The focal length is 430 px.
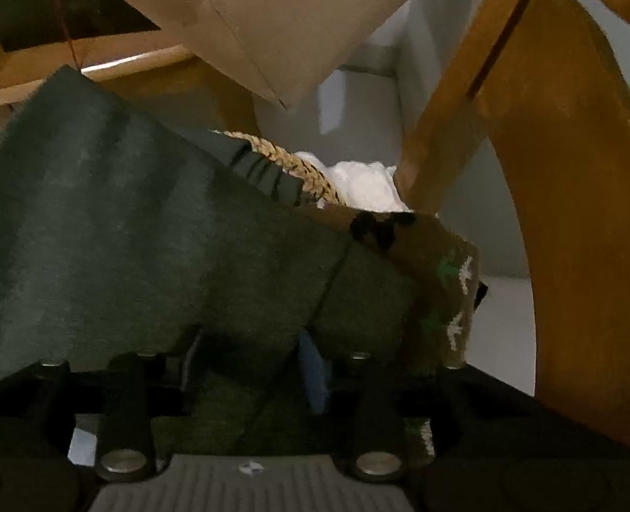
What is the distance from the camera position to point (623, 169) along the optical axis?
11.5 cm

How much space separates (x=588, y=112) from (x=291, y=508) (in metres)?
0.154

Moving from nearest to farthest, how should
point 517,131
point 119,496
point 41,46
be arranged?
point 119,496
point 517,131
point 41,46

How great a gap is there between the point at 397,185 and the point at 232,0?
0.567 ft

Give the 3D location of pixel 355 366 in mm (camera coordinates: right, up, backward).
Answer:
(10, -26, -99)

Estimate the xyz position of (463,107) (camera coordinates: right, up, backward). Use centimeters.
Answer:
(8.1, 7.7, -21.1)

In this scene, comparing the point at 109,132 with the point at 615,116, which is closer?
the point at 615,116

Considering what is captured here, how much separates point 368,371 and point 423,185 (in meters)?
0.202

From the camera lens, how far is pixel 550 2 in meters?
0.134

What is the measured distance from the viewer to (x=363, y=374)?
3.70 inches

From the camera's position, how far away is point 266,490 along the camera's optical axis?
0.172 ft

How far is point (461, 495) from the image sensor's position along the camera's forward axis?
0.051m

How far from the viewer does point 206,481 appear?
5.2cm

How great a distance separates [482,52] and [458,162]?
0.263 feet

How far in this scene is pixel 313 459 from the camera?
0.194ft

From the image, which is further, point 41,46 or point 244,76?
point 41,46

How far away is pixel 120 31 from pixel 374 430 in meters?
0.556

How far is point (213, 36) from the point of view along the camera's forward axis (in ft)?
0.914

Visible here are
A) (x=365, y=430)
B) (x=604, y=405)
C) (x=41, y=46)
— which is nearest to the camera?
(x=365, y=430)

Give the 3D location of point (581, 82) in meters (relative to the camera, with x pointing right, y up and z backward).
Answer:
(0.101, 0.061, -0.128)

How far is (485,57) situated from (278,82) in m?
0.193

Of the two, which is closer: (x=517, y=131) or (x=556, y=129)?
(x=556, y=129)

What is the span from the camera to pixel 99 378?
0.081 meters
